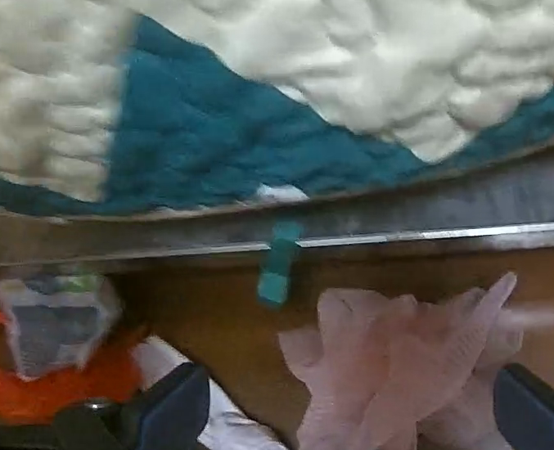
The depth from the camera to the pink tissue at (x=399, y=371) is 32 cm.
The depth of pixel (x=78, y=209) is 25 cm.
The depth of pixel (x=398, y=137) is 19 cm.
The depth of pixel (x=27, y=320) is 43 cm.
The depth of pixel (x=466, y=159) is 22 cm.
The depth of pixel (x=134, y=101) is 17 cm.
